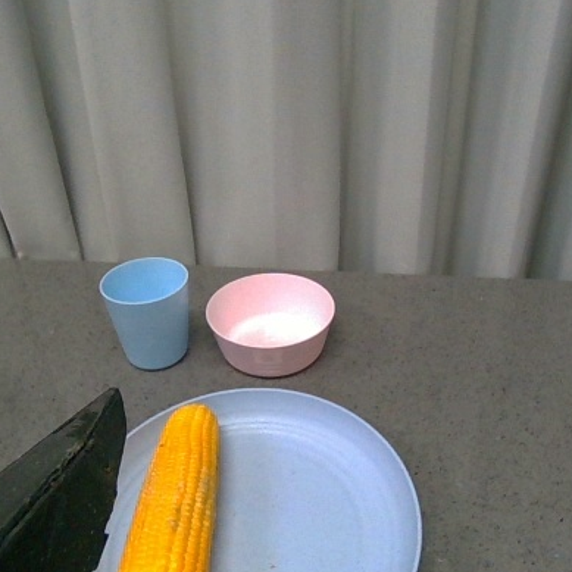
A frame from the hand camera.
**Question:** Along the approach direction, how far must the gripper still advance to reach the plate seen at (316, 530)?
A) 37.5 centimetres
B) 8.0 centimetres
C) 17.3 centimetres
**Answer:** C)

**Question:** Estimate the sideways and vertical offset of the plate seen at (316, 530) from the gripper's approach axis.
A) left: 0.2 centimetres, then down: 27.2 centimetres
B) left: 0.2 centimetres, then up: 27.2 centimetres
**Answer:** A)

